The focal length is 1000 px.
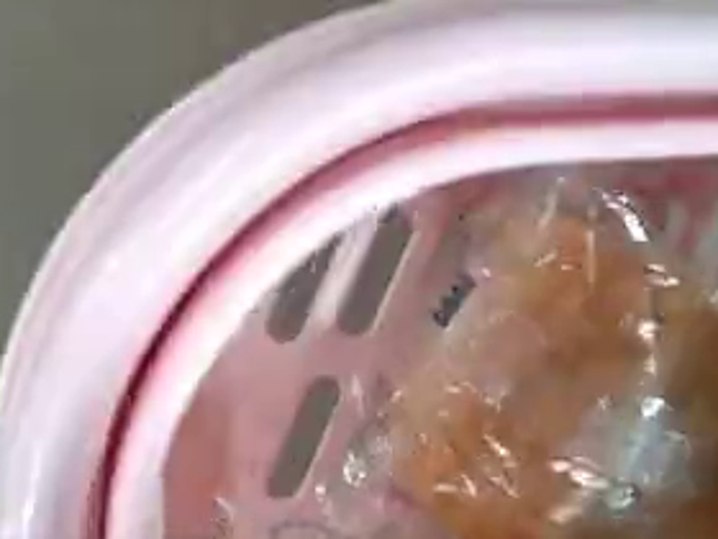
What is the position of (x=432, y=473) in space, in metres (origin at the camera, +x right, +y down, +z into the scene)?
(0.017, 0.050, 0.249)

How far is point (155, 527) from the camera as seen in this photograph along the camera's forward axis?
10.1cm

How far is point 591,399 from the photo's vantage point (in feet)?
0.809

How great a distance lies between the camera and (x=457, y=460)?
0.248 m

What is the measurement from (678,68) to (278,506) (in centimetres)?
17.8

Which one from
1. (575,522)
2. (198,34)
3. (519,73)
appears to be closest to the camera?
(519,73)

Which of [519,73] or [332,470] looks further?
[332,470]

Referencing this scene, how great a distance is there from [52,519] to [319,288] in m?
0.164

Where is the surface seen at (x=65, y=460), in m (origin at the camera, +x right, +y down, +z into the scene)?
(-0.027, 0.017, 0.088)

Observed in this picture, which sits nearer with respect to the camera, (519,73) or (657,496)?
(519,73)

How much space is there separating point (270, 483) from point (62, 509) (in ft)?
0.533

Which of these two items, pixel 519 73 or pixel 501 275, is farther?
pixel 501 275

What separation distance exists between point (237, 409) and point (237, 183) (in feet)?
0.520

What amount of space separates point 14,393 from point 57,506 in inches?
0.44

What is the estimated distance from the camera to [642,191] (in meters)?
0.250

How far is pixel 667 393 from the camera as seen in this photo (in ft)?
0.802

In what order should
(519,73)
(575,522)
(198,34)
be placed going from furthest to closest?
(198,34) > (575,522) > (519,73)

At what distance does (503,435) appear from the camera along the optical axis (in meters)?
0.248

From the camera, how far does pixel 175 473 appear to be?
217 mm

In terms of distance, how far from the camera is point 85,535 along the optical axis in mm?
92

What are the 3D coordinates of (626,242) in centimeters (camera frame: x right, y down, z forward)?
(6.4, -0.7, 25.3)

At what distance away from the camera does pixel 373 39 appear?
3.61 inches
